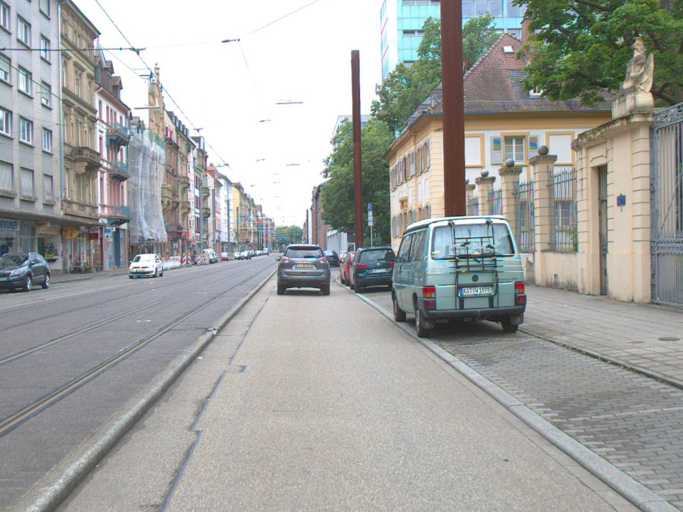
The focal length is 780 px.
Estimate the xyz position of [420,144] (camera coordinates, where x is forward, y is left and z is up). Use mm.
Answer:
(43340, -4329, 5886)

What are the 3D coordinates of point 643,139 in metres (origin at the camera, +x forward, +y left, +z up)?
(17.09, -6.50, 2.41)

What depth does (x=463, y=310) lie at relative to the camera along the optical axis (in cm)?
1307

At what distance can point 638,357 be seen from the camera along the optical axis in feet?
33.0

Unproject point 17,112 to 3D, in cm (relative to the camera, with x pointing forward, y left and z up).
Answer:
(4538, 1908, 807)

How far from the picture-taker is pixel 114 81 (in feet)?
241

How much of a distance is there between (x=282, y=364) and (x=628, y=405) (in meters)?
4.67

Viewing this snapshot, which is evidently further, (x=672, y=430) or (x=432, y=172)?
(x=432, y=172)

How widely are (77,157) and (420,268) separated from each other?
48.8 metres

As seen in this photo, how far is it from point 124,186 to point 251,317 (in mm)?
60260

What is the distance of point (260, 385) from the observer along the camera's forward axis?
353 inches

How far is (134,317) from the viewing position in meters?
16.8

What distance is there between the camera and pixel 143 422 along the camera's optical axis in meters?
6.87

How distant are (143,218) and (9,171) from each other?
108ft

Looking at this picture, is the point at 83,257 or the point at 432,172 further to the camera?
the point at 83,257

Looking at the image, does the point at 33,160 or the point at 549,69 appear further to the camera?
the point at 33,160

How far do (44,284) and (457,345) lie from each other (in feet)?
90.6

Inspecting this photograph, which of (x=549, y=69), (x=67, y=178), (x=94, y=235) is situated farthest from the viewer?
(x=94, y=235)

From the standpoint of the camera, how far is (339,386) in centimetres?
893

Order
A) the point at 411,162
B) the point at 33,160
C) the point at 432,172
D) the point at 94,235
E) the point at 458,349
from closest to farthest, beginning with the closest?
the point at 458,349
the point at 432,172
the point at 411,162
the point at 33,160
the point at 94,235

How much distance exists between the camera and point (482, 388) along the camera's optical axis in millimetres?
9076

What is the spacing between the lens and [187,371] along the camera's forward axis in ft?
32.4

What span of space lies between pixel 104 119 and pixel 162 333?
57.3 metres
